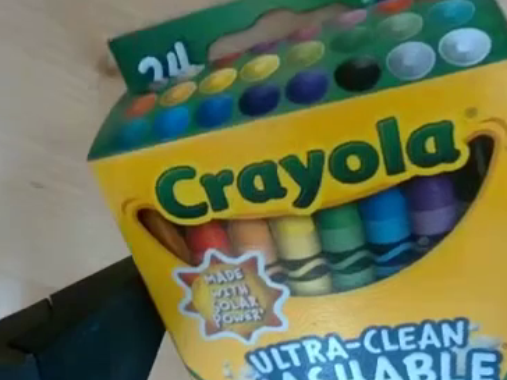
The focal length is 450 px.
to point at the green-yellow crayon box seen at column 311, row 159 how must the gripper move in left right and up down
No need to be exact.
Left by 0.01 metres / up by 0.03 metres.
